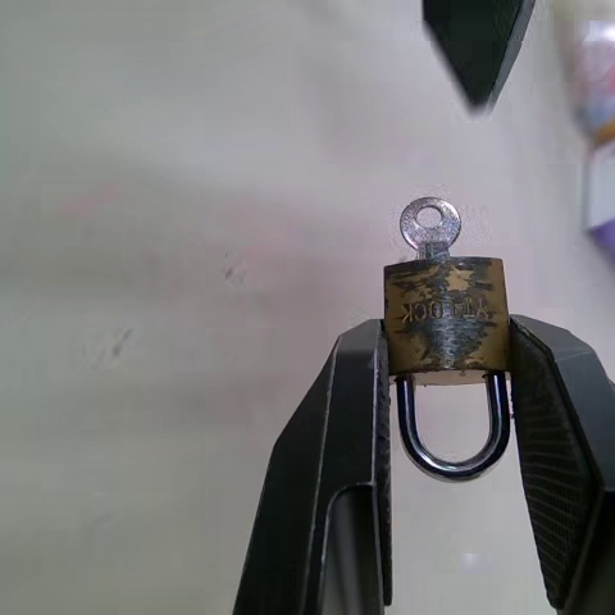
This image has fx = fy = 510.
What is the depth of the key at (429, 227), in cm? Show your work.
Real span ≈ 1.3 cm
Opposite edges: (400, 227), (460, 227)
Apparent span = 460 − 400 = 60 px
Distance from the camera = focal length × real span / apparent span = 510 × 1.3 / 60 = 11.1 cm
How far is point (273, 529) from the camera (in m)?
0.057
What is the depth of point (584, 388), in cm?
6.8
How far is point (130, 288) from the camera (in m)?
0.133
